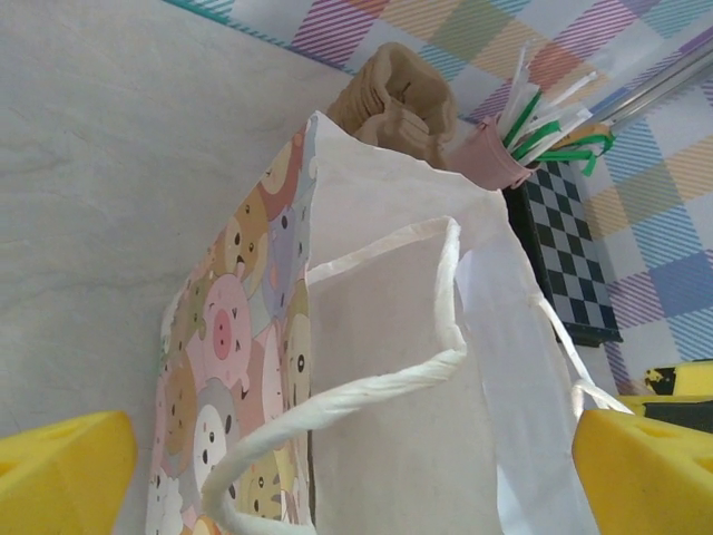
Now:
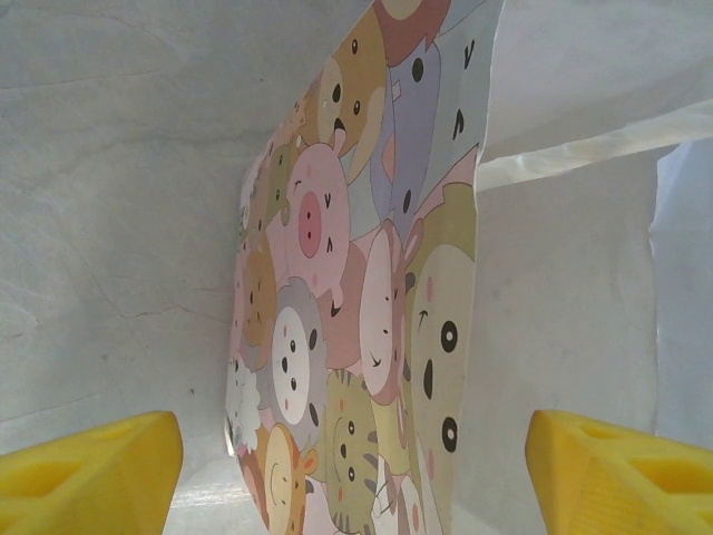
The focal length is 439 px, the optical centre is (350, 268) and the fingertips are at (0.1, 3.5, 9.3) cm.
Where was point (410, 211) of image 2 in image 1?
[284, 304]
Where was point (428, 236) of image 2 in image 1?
[291, 315]
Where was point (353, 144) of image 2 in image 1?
[250, 271]
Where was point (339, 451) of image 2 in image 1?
[253, 508]
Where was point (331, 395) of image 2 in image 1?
[244, 464]
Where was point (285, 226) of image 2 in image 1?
[203, 340]
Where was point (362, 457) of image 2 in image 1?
[270, 501]
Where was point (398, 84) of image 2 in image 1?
[274, 230]
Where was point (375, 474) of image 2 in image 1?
[280, 507]
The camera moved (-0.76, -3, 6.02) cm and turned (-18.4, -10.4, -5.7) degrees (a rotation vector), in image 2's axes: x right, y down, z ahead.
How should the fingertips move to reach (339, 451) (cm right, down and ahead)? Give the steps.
Same point in image 1: (253, 508)
Lens distortion: small
Without the rotation = (253, 508) rotated by (18.4, 10.4, 5.7) degrees = (327, 339)
Shift in y = 339 - 451 = -112 px
Pixels from centre = 339 - 268 = 71 px
Depth = (focal length * move down - pixels from centre * move ahead) / shift = (439 * (-3) - 71 * 6.02) / (-112) = (-1317 - 427.42) / (-112) = -1744.42 / (-112) = 15.6 cm
Right of the camera = (x - centre x) * depth / focal length = (339 - 350) * 15.6 / 439 = -0.4 cm
Down from the camera = (y - centre y) * depth / focal length = (451 - 268) * 15.6 / 439 = 6.5 cm
Offset = (right, down, depth) - fingertips = (-0.4, 6.5, 15.6) - (0.1, 3.5, 9.3) = (-0.5, 3.0, 6.3) cm
Between the fingers? no
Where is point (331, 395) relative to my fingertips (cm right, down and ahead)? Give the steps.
Same point in image 1: (244, 464)
Lens distortion: small
Without the rotation = (244, 464) rotated by (18.4, 10.4, 5.7) degrees = (321, 302)
Shift in y = 302 - 395 = -93 px
Pixels from centre = 302 - 268 = 34 px
Depth = (focal length * move down - pixels from centre * move ahead) / shift = (439 * (-3) - 34 * 6.02) / (-93) = (-1317 - 204.68) / (-93) = -1521.68 / (-93) = 16.4 cm
Right of the camera = (x - centre x) * depth / focal length = (331 - 350) * 16.4 / 439 = -0.7 cm
Down from the camera = (y - centre y) * depth / focal length = (395 - 268) * 16.4 / 439 = 4.7 cm
Offset = (right, down, depth) - fingertips = (-0.7, 4.7, 16.4) - (0.1, 3.5, 9.3) = (-0.8, 1.2, 7.1) cm
Between the fingers? no
